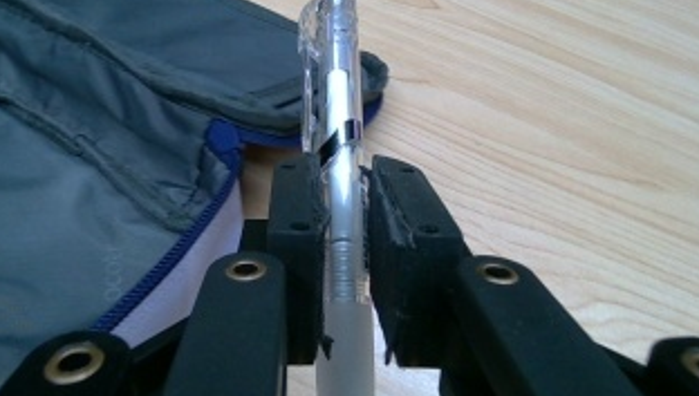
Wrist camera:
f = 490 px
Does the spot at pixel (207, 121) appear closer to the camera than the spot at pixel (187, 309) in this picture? No.
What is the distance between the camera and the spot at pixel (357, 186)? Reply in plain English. I'd estimate 0.100 metres.
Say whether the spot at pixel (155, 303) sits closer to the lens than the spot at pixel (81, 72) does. Yes.
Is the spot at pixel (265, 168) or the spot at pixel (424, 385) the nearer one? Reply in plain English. The spot at pixel (424, 385) is the nearer one.
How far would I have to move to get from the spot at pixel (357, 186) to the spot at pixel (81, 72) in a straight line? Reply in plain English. ~0.141 metres
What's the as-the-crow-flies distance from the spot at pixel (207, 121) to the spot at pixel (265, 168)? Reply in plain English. Around 0.043 metres, point to point.
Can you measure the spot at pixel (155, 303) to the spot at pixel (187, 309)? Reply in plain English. Around 0.013 metres, point to point.
